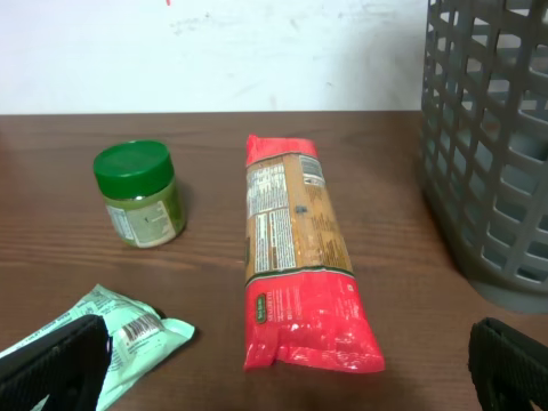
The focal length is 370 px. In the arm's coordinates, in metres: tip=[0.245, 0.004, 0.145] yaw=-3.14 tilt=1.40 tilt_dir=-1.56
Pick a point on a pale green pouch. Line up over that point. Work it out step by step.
Pale green pouch: at (146, 336)
Going straight down, the gripper lands: below the image
Offset right in the image ≈ -0.095 m
Offset up in the image ≈ 0.086 m
Image right, in the arm's axes = (cos(yaw), sin(yaw)) = (cos(-3.14), sin(-3.14)) = (-1.000, -0.002)
Image up, in the arm's axes = (-sin(yaw), cos(yaw)) = (0.002, -1.000)
Move = offset right × image right + offset up × image up = -0.095 × (-1.000, -0.002) + 0.086 × (0.002, -1.000) = (0.095, -0.086) m
Goal = tip + move = (0.245, 0.004) + (0.095, -0.086) = (0.340, -0.082) m
Distance to move = √(0.095² + (-0.086)²) = 0.128 m
Lined up before moving (within 0.02 m)? 0.128 ≥ 0.02, so no
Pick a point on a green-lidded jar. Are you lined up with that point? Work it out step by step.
Green-lidded jar: at (131, 167)
Going straight down, the gripper lands: below the image
Offset right in the image ≈ -0.137 m
Offset up in the image ≈ 0.216 m
Image right, in the arm's axes = (cos(yaw), sin(yaw)) = (cos(-3.14), sin(-3.14)) = (-1.000, -0.002)
Image up, in the arm's axes = (-sin(yaw), cos(yaw)) = (0.002, -1.000)
Move = offset right × image right + offset up × image up = -0.137 × (-1.000, -0.002) + 0.216 × (0.002, -1.000) = (0.137, -0.216) m
Goal = tip + move = (0.245, 0.004) + (0.137, -0.216) = (0.382, -0.212) m
Distance to move = √(0.137² + (-0.216)²) = 0.256 m
Lined up (within 0.02 m)? 0.256 ≥ 0.02, so no
